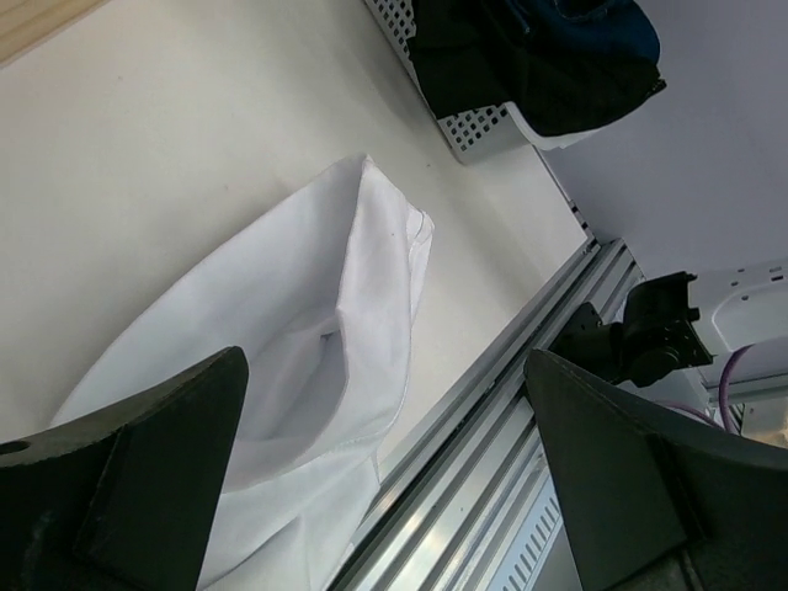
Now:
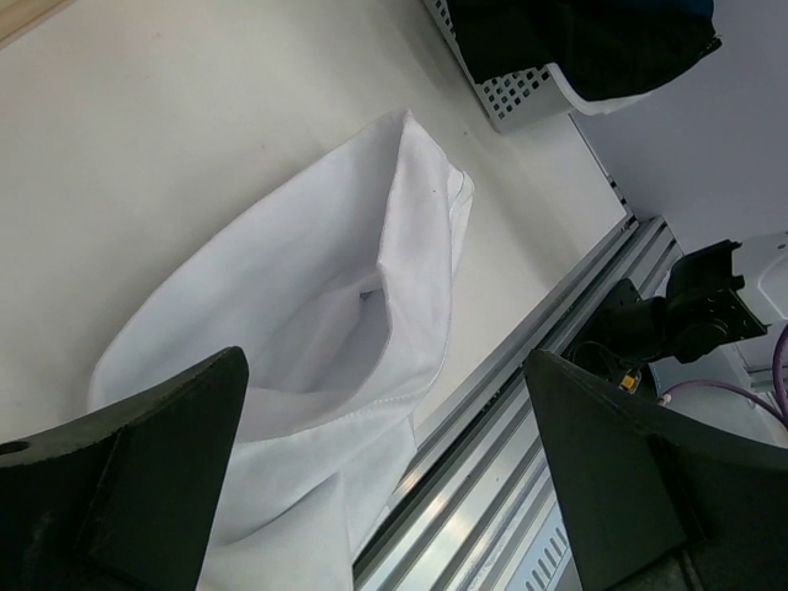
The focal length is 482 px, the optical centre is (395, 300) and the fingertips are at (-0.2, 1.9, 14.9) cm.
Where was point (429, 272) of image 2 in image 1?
[388, 315]
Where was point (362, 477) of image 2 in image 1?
[325, 517]
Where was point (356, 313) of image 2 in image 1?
[317, 355]
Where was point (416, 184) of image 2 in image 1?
[375, 228]
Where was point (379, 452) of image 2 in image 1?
[342, 492]
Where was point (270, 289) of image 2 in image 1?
[233, 331]
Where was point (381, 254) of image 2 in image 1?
[340, 299]
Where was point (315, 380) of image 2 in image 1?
[276, 426]
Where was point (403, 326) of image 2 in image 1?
[362, 370]
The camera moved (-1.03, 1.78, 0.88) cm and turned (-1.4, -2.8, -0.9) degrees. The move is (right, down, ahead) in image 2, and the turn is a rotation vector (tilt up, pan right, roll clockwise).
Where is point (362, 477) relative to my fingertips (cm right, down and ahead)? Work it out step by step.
Match in image 1: (325, 517)
Lens distortion: small
Corrected for the turn = (325, 517) rotated by (1.4, 2.8, 0.9) degrees = (346, 501)
Disparity in y = 501 - 477 = 24 px
Pixels from centre = 501 - 300 = 201 px
Depth = (focal length × move down - pixels from centre × move ahead) / disparity = (482 × 1.78 - 201 × 0.88) / 24 = (857.96 - 176.88) / 24 = 681.08 / 24 = 28.4 cm
Right of the camera = (x - centre x) × depth / focal length = (362 - 395) × 28.4 / 482 = -1.9 cm
Down from the camera = (y - centre y) × depth / focal length = (477 - 300) × 28.4 / 482 = 10.4 cm
Offset = (right, down, depth) - fingertips = (-1.9, 10.4, 28.4) - (-0.2, 1.9, 14.9) = (-1.7, 8.5, 13.5) cm
If I closed now, would that point be between the fingertips? no
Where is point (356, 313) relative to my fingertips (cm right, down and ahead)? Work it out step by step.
Match in image 1: (317, 355)
Lens distortion: small
Corrected for the turn = (317, 355) rotated by (1.4, 2.8, 0.9) degrees = (340, 342)
Disparity in y = 342 - 313 = 29 px
Pixels from centre = 342 - 300 = 42 px
Depth = (focal length × move down - pixels from centre × move ahead) / disparity = (482 × 1.78 - 42 × 0.88) / 29 = (857.96 - 36.96) / 29 = 821 / 29 = 28.3 cm
Right of the camera = (x - centre x) × depth / focal length = (356 - 395) × 28.3 / 482 = -2.3 cm
Down from the camera = (y - centre y) × depth / focal length = (313 - 300) × 28.3 / 482 = 0.8 cm
Offset = (right, down, depth) - fingertips = (-2.3, 0.8, 28.3) - (-0.2, 1.9, 14.9) = (-2.1, -1.1, 13.4) cm
If I closed now, would that point be between the fingertips? no
